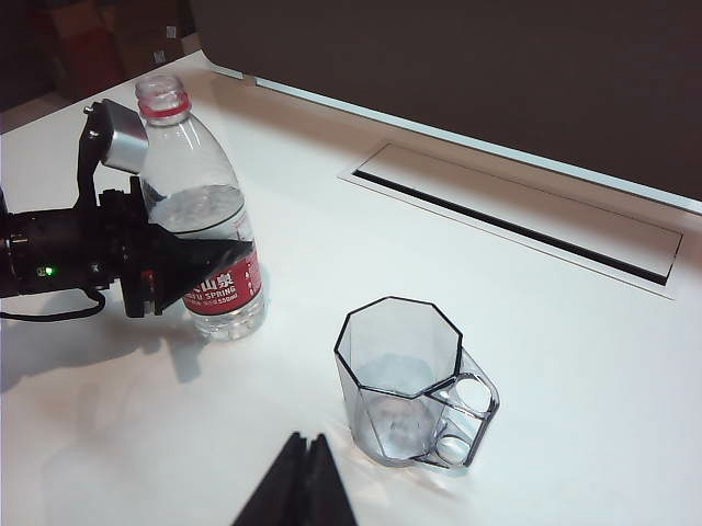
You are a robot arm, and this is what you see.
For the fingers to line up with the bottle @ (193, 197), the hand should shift 11cm to the left.
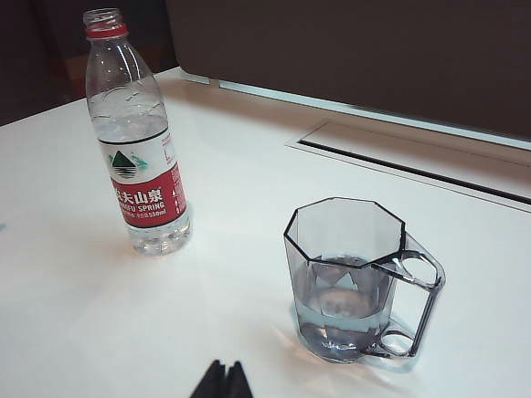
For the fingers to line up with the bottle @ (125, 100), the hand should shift 11cm to the left.
